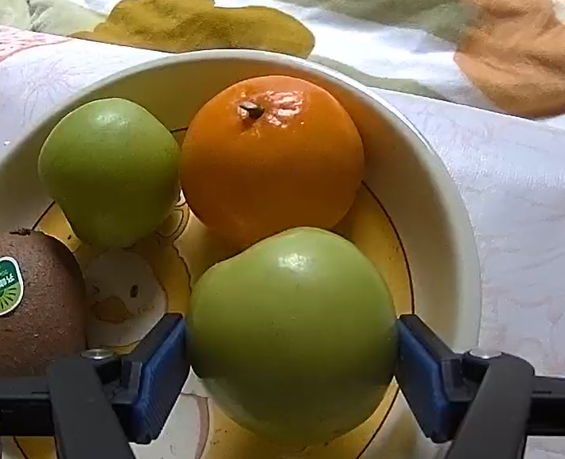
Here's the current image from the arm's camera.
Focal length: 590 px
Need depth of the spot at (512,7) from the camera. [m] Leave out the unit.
0.472

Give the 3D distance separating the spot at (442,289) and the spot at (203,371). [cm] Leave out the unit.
8.2

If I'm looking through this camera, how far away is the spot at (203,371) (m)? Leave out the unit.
0.130

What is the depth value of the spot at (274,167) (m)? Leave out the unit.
0.181

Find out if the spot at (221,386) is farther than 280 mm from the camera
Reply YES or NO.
NO

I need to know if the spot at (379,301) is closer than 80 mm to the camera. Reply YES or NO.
NO

